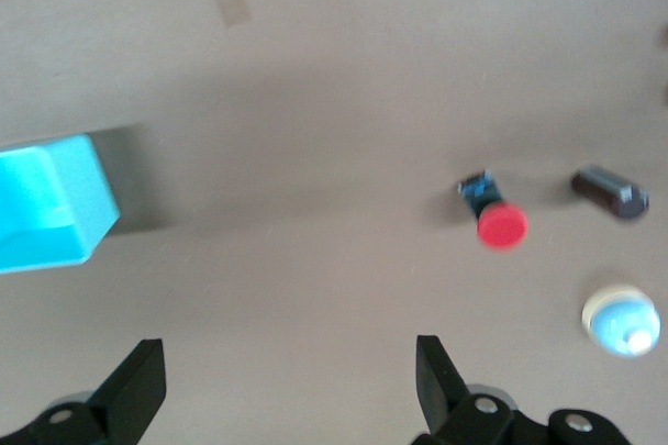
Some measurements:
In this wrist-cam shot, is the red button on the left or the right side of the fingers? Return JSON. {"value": "right"}
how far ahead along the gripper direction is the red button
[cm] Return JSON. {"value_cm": 16.6}
